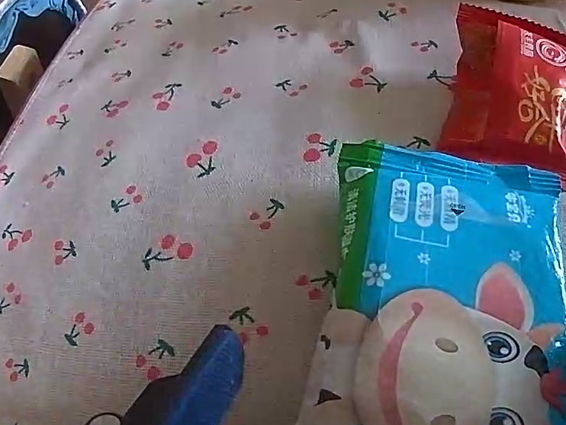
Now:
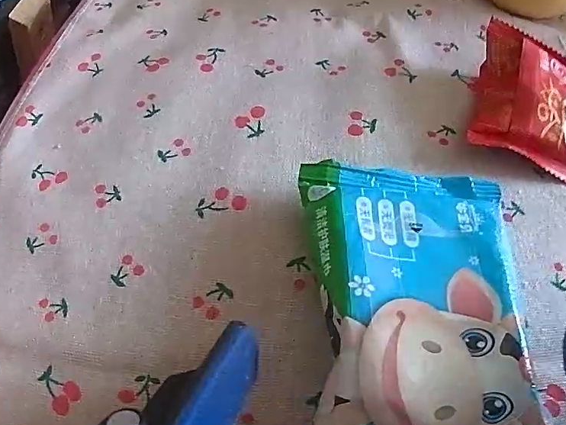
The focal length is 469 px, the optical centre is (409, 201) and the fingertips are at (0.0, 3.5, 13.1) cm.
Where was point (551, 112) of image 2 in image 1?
[537, 109]
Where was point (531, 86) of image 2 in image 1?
[508, 79]
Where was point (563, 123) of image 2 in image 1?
[554, 120]
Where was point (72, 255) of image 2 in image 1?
[35, 312]
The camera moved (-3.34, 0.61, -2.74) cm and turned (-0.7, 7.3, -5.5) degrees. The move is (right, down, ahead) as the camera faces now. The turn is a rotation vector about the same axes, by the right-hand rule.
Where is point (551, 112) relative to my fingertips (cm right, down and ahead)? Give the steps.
In image 1: (537, 109)
Lens distortion: small
With the camera's turn undone = (537, 109) rotated by (0.7, -7.3, 5.5) degrees = (483, 115)
Parallax in x = 483 - 551 = -68 px
Pixels from centre = 483 - 409 = 74 px
Depth = (focal length × move right - pixels from centre × move ahead) / parallax = (469 × (-3.34) - 74 × (-2.74)) / (-68) = (-1566.46 - (-202.76)) / (-68) = -1363.7 / (-68) = 20.1 cm
Right of the camera ≈ 6.4 cm
Down from the camera ≈ -4.0 cm
From the fingertips = (right, down, depth) - fingertips = (6.4, -4.0, 20.1) - (0.0, 3.5, 13.1) = (6.4, -7.5, 7.0) cm
If I closed now, would that point be between the fingertips? no
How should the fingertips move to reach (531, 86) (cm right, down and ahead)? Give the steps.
In image 1: (508, 79)
Lens distortion: small
With the camera's turn undone = (508, 79) rotated by (0.7, -7.3, 5.5) degrees = (458, 82)
Parallax in x = 458 - 531 = -73 px
Pixels from centre = 458 - 409 = 49 px
Depth = (focal length × move right - pixels from centre × move ahead) / parallax = (469 × (-3.34) - 49 × (-2.74)) / (-73) = (-1566.46 - (-134.26)) / (-73) = -1432.2 / (-73) = 19.6 cm
Right of the camera ≈ 5.4 cm
Down from the camera ≈ -5.1 cm
From the fingertips = (right, down, depth) - fingertips = (5.4, -5.1, 19.6) - (0.0, 3.5, 13.1) = (5.4, -8.6, 6.5) cm
If I closed now, would that point be between the fingertips? no
